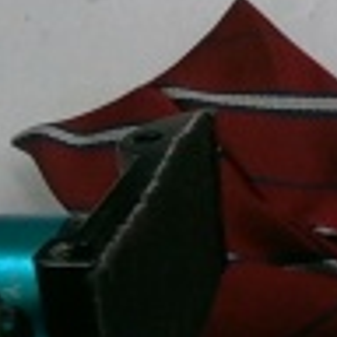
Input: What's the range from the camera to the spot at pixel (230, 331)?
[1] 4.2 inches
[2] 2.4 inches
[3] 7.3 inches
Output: 1
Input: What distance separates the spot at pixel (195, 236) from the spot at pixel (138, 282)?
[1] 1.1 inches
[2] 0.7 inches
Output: 2
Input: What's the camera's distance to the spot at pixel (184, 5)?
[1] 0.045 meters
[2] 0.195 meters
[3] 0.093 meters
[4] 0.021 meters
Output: 2
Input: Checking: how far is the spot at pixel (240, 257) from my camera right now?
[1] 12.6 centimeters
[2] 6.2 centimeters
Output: 1
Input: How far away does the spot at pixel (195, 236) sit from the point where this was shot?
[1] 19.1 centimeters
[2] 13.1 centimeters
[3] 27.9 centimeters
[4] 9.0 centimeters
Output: 4
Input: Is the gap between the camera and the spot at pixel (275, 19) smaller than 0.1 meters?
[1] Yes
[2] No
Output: 2
